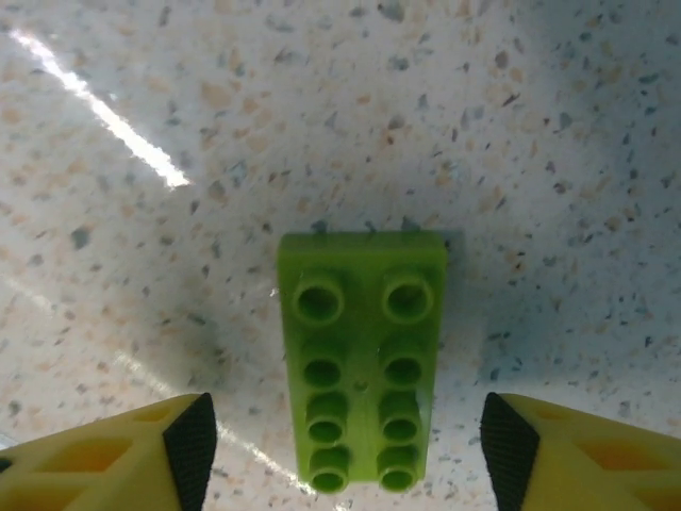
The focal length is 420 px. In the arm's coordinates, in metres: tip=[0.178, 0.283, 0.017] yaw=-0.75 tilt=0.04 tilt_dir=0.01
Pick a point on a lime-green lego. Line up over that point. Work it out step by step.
Lime-green lego: at (362, 362)
Where the gripper would land: (348, 414)
Error right in the image ≈ 0.003 m
Error up in the image ≈ 0.016 m
Image right, in the arm's axes = (cos(yaw), sin(yaw)) = (cos(-0.75), sin(-0.75)) = (0.732, -0.682)
Image up, in the arm's axes = (-sin(yaw), cos(yaw)) = (0.682, 0.732)
Move = error right · image right + error up · image up = 0.003 · (0.732, -0.682) + 0.016 · (0.682, 0.732) = (0.013, 0.010) m
Target = tip + move = (0.178, 0.283) + (0.013, 0.010) = (0.191, 0.293) m
Distance to move = √(0.013² + 0.010²) = 0.016 m
Already lined up (within 0.02 m)? 0.016 < 0.02, so yes
